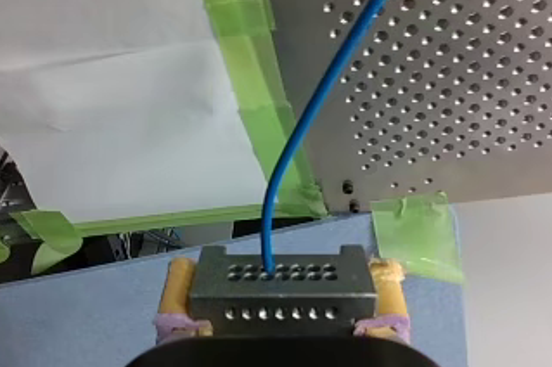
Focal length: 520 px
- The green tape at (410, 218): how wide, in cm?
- ~7.4 centimetres.
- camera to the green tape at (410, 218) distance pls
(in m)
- ~0.504 metres.
